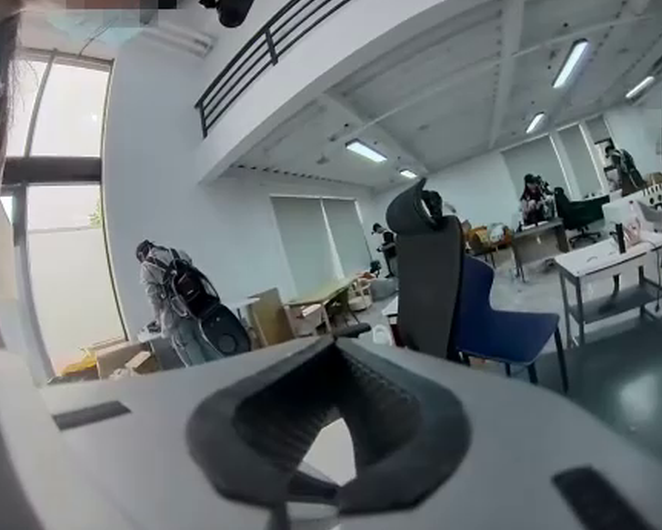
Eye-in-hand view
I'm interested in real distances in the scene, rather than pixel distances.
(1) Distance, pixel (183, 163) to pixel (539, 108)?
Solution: Straight-line distance, pixel (183, 163) to pixel (539, 108): 5.96 metres.
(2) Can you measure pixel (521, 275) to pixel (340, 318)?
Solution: Taking depth into account, pixel (521, 275) and pixel (340, 318) are 2.70 metres apart.
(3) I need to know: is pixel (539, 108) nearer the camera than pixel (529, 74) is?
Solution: Nope.
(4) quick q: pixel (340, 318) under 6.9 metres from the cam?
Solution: Yep.
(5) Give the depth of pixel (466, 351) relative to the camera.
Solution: Looking through the camera, pixel (466, 351) is about 0.87 metres away.
